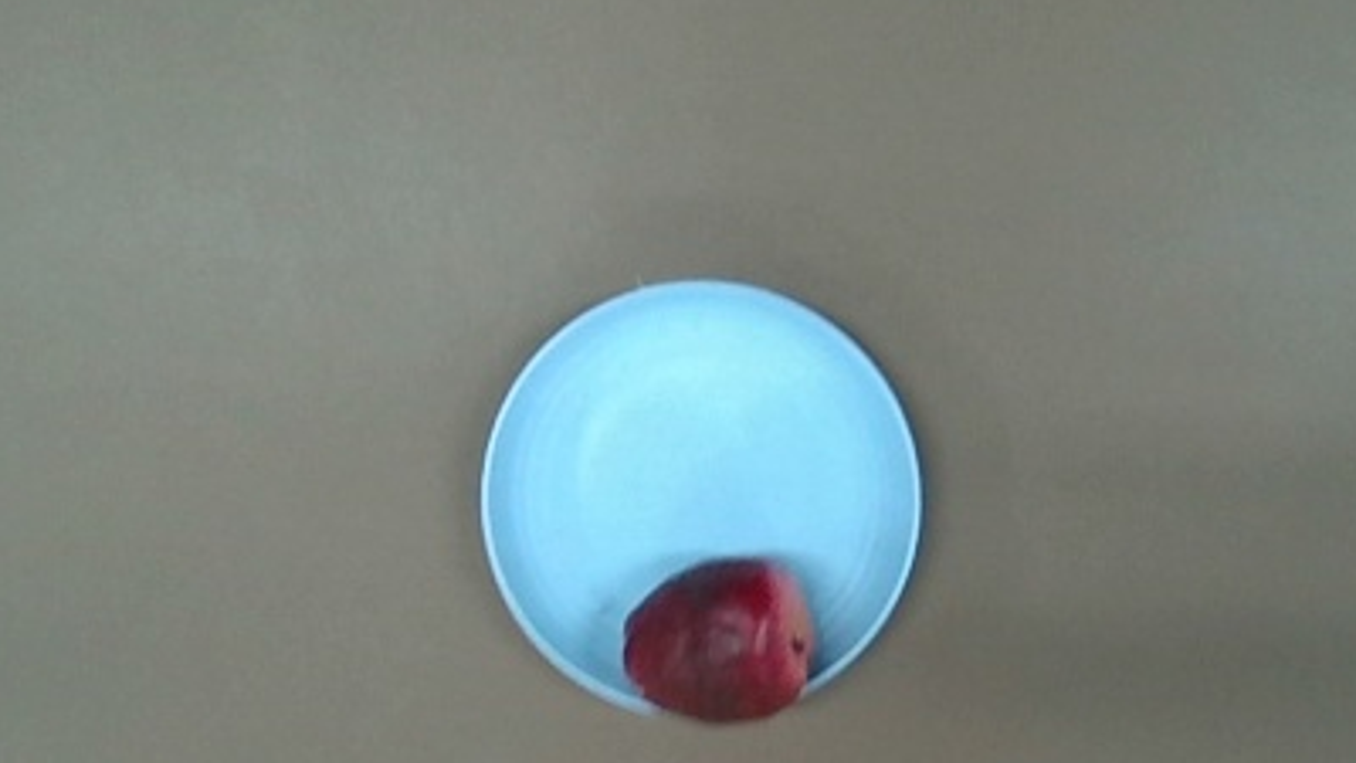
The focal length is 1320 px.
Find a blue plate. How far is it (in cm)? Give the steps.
Pixel: (703, 418)
Opposite edges: (482, 521), (915, 461)
Apparent size = √((915 - 482)² + (521 - 461)²) = 437 px
Physical size ≈ 19.8 cm
Distance from the camera = focal length · physical size / apparent size = 1320 · 19.8 / 437 = 59.8 cm
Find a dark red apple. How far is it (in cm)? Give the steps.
Pixel: (716, 646)
Opposite edges: (625, 640), (811, 640)
Apparent size = 811 - 625 = 186 px
Physical size ≈ 8.2 cm
Distance from the camera = focal length · physical size / apparent size = 1320 · 8.2 / 186 = 58.2 cm
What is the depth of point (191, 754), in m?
0.65
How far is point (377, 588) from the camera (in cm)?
62.9
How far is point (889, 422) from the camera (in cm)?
59.2
